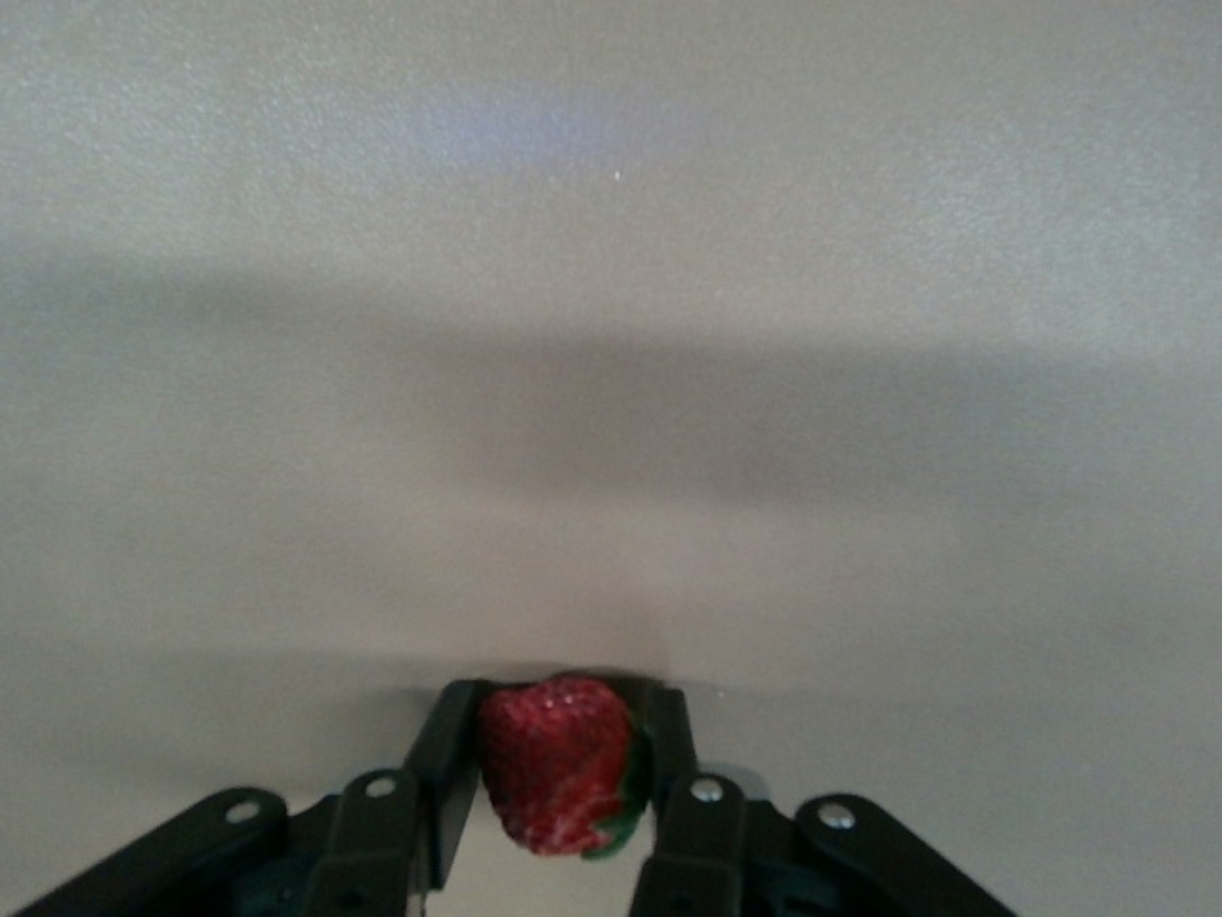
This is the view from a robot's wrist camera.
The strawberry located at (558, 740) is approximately 3.0cm in width.
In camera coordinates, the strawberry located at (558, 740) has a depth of 13.4cm.
